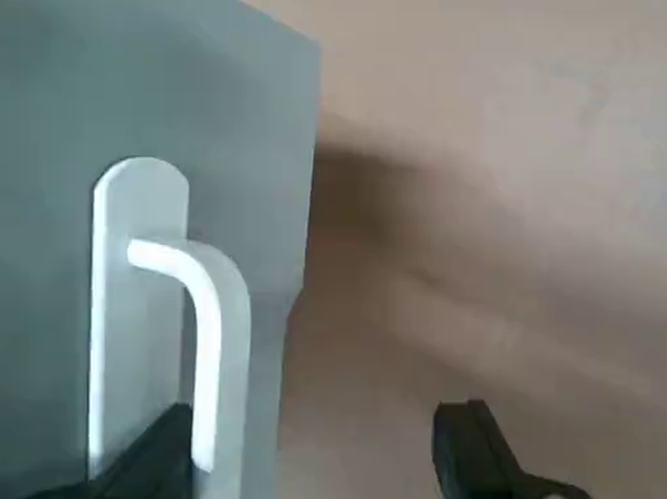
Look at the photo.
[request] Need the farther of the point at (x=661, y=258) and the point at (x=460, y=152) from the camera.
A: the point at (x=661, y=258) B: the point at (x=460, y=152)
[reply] B
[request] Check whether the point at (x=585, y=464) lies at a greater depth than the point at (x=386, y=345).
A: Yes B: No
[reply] B
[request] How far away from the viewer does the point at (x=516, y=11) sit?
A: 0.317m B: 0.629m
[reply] A
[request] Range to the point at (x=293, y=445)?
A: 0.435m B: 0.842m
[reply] A
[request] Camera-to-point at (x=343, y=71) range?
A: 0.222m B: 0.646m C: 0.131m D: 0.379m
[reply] D
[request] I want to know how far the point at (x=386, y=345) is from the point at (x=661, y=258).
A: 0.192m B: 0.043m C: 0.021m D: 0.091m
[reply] A
